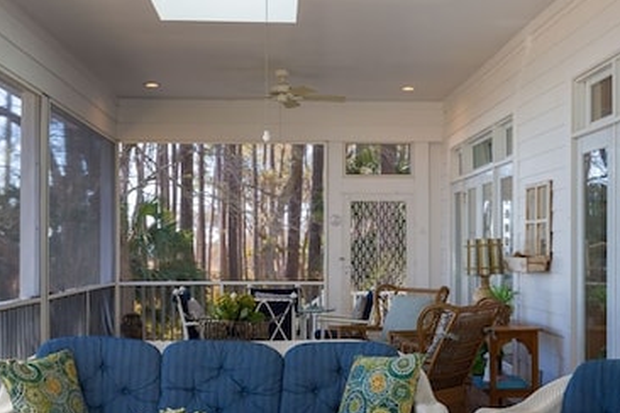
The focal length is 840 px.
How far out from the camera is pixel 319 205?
34.9 feet

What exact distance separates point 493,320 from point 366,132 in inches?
194

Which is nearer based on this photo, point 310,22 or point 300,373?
point 300,373

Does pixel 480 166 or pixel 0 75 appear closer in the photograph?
pixel 0 75

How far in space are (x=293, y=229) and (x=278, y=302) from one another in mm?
3213

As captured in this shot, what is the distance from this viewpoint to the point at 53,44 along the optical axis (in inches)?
287

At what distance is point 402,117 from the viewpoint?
1033cm

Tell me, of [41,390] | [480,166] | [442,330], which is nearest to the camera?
[41,390]

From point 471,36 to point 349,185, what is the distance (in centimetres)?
355

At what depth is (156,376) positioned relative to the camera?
13.1 ft

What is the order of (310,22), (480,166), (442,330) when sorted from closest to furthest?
1. (442,330)
2. (310,22)
3. (480,166)

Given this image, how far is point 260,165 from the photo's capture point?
10988 millimetres

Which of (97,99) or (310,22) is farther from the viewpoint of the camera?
(97,99)

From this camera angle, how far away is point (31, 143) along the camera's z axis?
690 centimetres

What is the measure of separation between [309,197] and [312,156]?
0.53 meters

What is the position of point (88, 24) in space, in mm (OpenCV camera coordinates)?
(-1761, -1449, 6786)

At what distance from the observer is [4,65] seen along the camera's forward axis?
6096 millimetres

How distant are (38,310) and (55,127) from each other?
67.0 inches

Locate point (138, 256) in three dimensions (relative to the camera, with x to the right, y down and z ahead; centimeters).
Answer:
(-212, 62, 1040)

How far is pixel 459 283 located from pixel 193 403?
6.19 m

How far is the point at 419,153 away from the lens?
10.4 m

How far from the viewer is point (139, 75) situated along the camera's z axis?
28.9ft

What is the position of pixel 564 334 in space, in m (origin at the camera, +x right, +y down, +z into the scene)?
(1.85, 0.93, 5.99)
